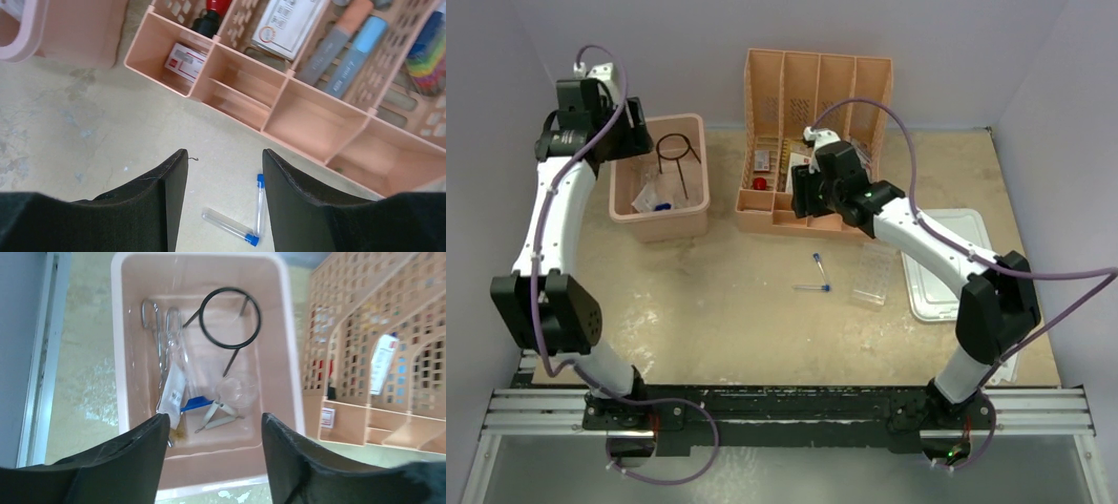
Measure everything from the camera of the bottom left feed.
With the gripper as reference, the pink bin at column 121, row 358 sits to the left.
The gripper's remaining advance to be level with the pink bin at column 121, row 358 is 10.2 centimeters.
